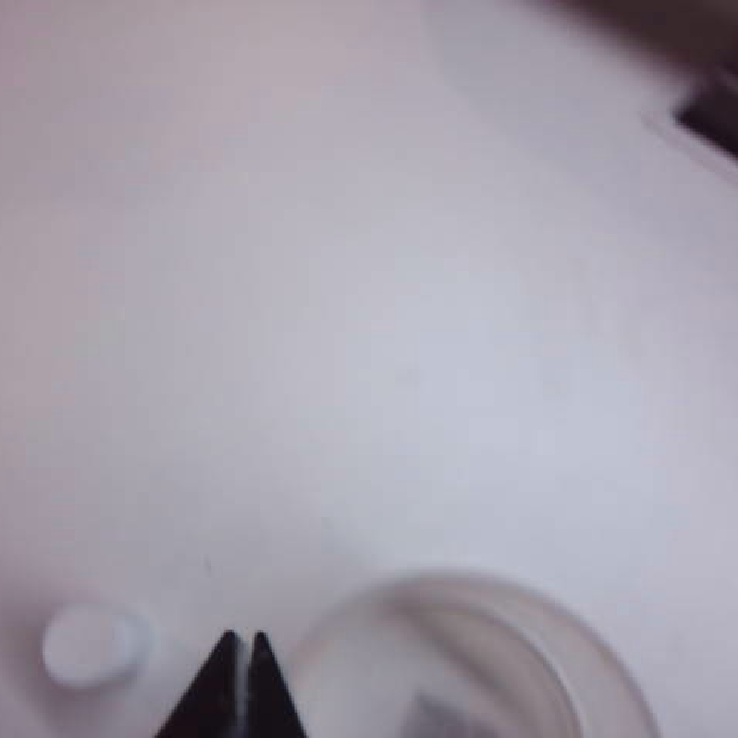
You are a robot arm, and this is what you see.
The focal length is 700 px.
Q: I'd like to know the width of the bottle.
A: Somewhere near 54 mm.
